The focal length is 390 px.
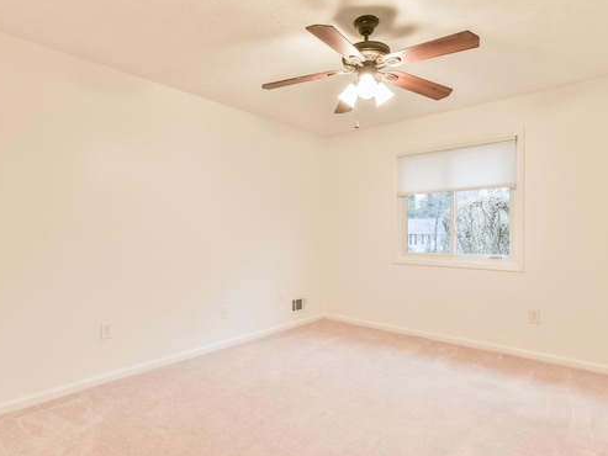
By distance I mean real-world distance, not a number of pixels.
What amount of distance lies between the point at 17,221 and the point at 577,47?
3.97 m

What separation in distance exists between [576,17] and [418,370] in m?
2.68

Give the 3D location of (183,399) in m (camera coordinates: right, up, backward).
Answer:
(-0.84, -1.20, -2.66)

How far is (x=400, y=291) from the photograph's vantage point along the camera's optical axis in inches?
175

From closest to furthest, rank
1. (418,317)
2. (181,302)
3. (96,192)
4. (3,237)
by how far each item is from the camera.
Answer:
(3,237) → (96,192) → (181,302) → (418,317)

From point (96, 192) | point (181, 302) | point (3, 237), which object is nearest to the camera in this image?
point (3, 237)

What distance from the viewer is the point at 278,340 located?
13.4 ft

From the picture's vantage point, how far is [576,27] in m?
2.45

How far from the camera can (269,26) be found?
2400 mm

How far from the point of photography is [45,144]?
2.69 meters

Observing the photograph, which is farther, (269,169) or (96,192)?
(269,169)

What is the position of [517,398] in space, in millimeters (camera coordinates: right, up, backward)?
(1497, -1200, -2707)

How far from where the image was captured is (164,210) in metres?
3.41

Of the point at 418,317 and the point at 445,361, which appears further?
the point at 418,317

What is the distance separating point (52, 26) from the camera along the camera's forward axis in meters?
2.43

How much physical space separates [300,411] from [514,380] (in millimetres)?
1763

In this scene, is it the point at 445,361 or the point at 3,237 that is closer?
the point at 3,237

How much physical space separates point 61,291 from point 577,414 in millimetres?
3584

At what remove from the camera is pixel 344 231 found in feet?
16.3

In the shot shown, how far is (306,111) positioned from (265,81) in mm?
855

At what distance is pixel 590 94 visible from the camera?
3282 mm

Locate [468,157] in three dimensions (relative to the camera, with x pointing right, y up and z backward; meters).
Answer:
(1.69, 0.73, -4.02)

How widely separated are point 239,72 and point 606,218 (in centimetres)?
320
